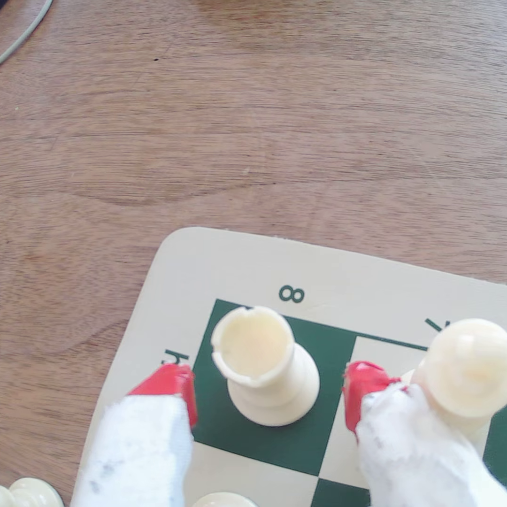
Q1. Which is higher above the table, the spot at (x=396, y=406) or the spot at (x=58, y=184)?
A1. spot at (x=396, y=406)

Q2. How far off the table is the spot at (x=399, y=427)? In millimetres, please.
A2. 46

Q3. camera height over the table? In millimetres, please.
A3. 138

